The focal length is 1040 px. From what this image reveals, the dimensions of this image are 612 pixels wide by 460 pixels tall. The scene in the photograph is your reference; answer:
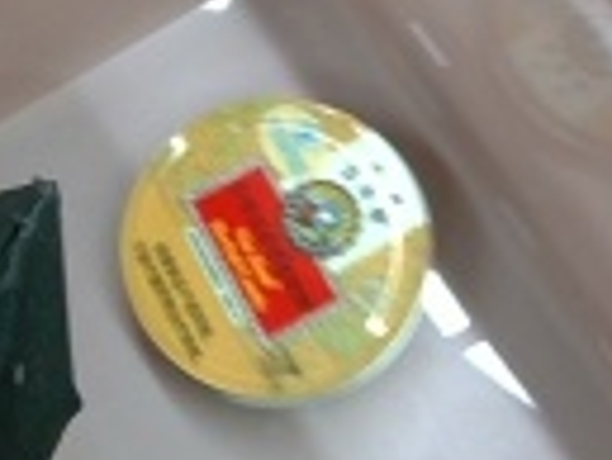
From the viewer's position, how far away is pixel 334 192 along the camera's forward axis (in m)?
0.24

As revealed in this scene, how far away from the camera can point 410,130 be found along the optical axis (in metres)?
0.26

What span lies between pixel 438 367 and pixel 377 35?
87mm

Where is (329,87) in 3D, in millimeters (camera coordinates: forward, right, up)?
(265, 6, 37)

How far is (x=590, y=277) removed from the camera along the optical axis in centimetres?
24.0

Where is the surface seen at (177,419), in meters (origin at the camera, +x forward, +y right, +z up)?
(0.248, -0.030, -0.045)

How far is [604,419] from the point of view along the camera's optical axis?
249mm

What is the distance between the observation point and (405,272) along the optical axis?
0.23m

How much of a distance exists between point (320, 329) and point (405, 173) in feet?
0.13

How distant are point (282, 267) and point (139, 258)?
3.2 cm

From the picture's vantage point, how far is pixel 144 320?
0.23m

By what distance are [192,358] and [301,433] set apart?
3.6 centimetres

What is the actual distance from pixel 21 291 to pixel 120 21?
17.8 cm

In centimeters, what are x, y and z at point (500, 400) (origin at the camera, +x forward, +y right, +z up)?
(25.0, 4.7, -4.1)

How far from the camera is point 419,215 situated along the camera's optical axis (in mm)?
236

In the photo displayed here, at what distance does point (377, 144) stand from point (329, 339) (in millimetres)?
46

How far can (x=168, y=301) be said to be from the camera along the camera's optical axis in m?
0.23

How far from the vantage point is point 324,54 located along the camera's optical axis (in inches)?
10.52
